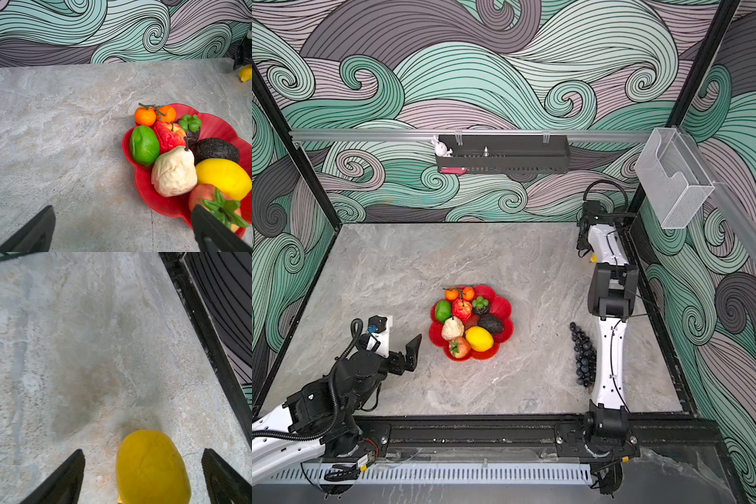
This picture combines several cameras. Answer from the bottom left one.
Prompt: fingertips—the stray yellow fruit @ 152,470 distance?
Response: 0.5 in, roughly.

